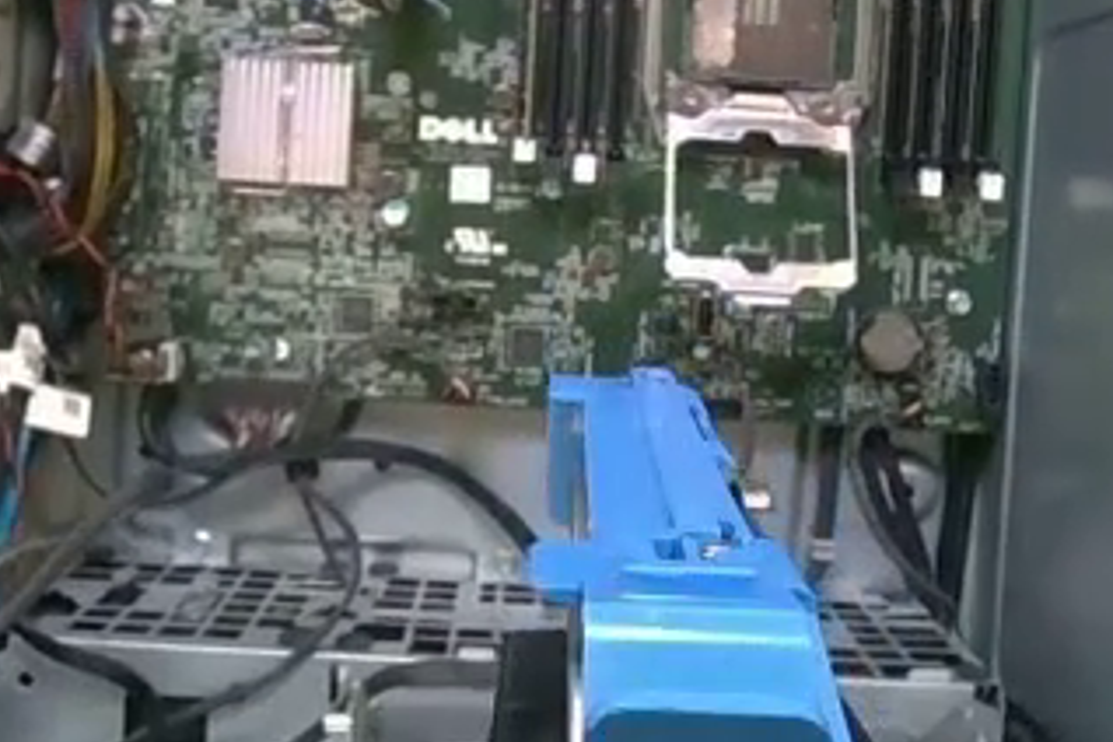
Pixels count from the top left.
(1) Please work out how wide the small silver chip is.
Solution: It measures about 43 mm.
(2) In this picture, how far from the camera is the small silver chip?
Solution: About 455 mm.
